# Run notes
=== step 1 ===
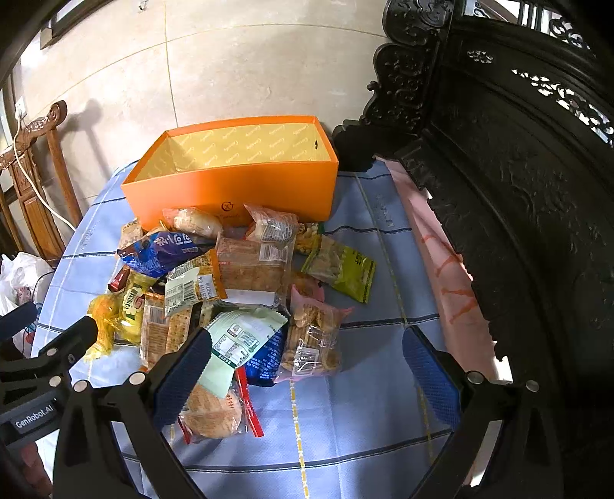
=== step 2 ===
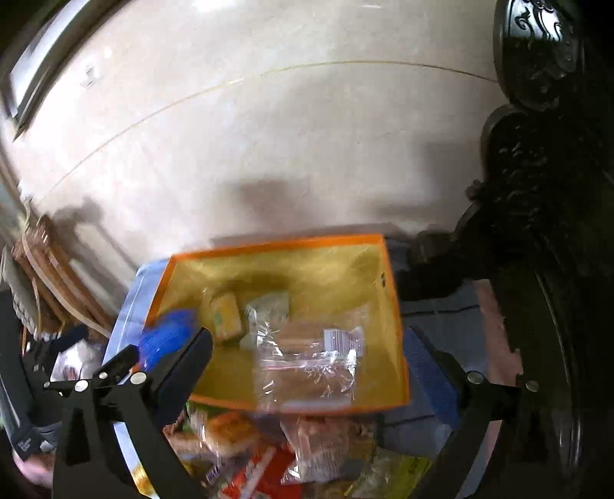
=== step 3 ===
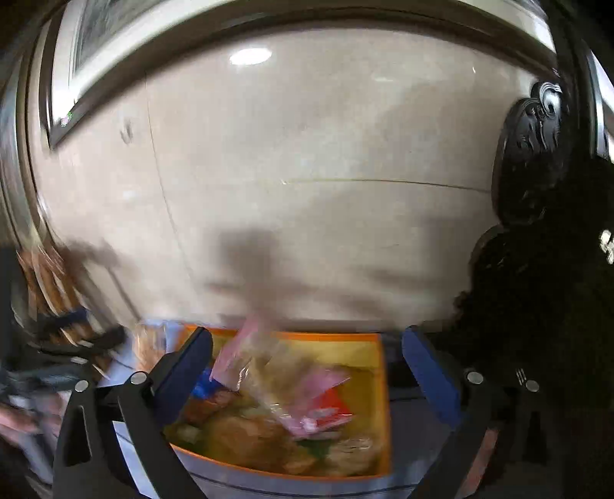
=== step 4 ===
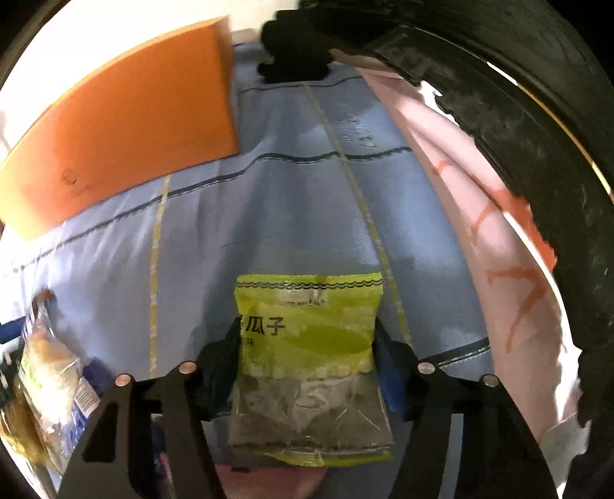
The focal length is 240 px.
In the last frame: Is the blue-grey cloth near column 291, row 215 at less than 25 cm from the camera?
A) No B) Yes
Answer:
B)
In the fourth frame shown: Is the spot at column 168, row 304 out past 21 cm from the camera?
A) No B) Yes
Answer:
A)
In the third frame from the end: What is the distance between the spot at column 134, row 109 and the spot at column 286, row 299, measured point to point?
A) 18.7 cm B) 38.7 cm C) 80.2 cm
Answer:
B)
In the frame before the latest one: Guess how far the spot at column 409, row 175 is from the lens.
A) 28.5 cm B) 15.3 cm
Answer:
A)
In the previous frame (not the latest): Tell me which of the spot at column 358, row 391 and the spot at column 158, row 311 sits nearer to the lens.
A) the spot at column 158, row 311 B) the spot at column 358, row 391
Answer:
B)
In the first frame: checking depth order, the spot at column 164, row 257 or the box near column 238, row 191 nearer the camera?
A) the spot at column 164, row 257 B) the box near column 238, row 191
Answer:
A)
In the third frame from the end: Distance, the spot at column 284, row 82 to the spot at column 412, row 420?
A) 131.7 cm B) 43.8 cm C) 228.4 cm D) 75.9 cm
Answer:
B)
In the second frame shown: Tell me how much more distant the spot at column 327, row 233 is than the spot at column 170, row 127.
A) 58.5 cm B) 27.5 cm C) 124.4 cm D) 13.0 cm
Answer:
D)
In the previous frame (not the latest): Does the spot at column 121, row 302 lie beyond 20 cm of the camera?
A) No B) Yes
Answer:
B)
